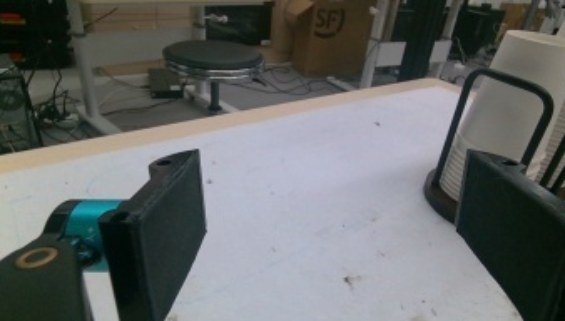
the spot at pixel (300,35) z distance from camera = 273.3 centimeters
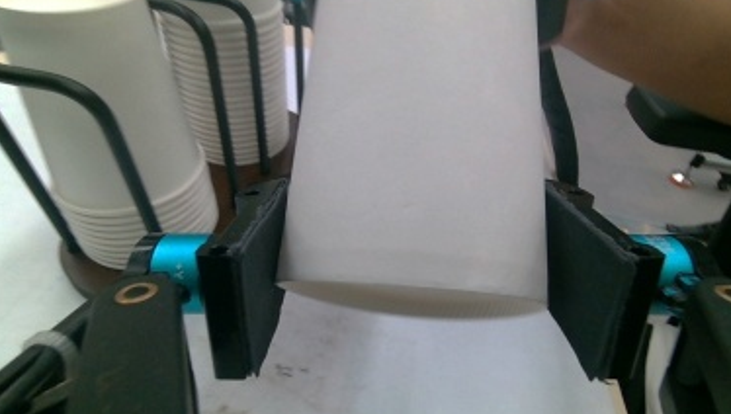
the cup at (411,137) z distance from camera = 8.0 centimeters
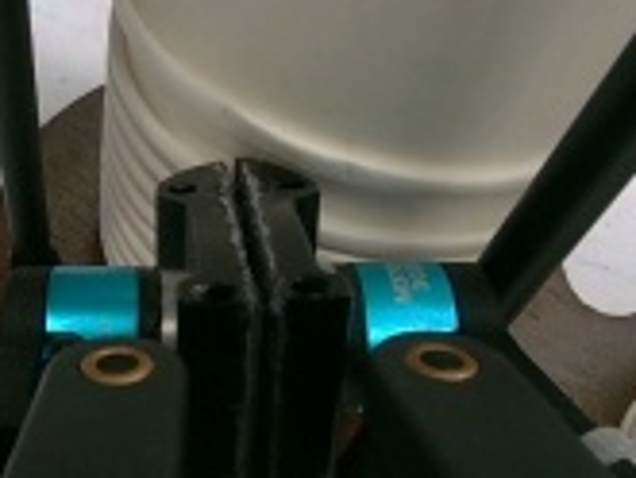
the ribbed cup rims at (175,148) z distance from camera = 10.2 centimeters
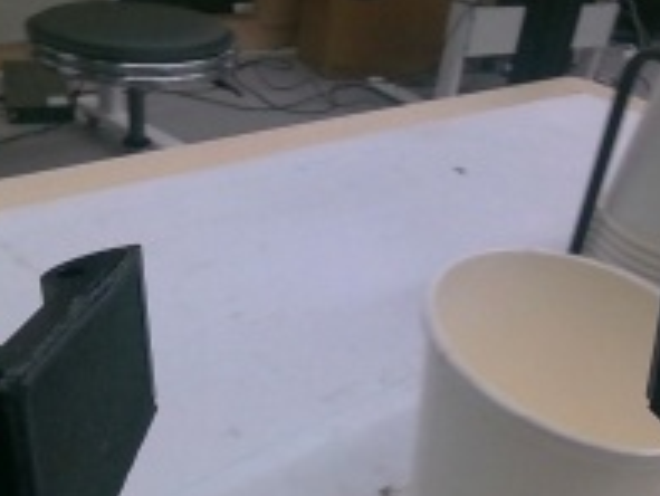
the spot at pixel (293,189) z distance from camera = 42.9 centimeters
